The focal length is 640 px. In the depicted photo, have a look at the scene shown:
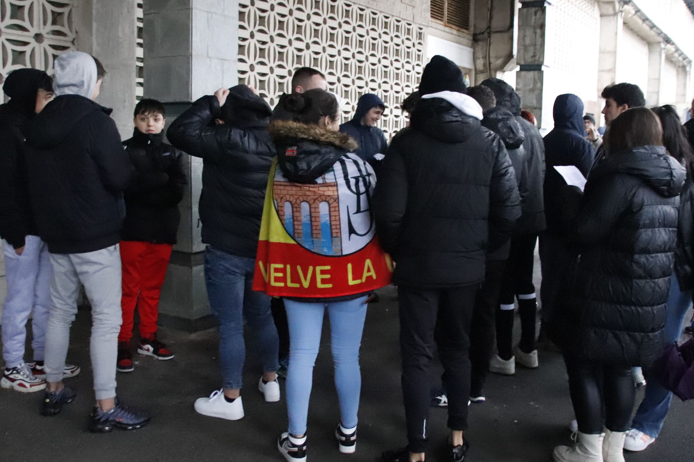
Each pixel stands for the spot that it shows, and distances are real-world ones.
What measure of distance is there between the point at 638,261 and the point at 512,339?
5.44 feet

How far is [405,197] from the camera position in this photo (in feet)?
8.74

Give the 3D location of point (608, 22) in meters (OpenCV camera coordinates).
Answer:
(6.10, -4.88, 14.60)

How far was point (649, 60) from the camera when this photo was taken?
20.9 meters

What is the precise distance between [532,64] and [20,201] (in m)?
6.68

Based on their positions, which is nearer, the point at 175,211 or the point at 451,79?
the point at 451,79

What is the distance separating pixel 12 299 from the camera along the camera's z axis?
12.1 ft

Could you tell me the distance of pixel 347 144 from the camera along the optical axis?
272 cm

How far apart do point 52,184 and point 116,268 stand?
504 millimetres

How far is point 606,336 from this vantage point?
2694mm

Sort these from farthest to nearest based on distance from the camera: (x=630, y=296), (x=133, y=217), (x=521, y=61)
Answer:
(x=521, y=61) > (x=133, y=217) > (x=630, y=296)

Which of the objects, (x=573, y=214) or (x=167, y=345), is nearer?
(x=573, y=214)

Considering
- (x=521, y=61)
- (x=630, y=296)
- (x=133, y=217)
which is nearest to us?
(x=630, y=296)

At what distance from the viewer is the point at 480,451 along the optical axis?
123 inches

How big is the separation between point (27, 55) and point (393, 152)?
3.37 meters

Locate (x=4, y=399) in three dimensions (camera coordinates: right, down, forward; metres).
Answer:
(-1.90, 0.93, 3.60)

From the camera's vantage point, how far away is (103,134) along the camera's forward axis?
9.89 ft

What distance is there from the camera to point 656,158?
2.62 meters

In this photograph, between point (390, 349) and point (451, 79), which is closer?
point (451, 79)

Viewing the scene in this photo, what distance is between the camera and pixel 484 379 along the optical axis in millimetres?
3672

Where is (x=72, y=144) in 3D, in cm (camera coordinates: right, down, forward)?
(-127, -40, 298)

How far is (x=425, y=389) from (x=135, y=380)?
6.48ft

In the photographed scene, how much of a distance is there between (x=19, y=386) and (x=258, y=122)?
209 centimetres
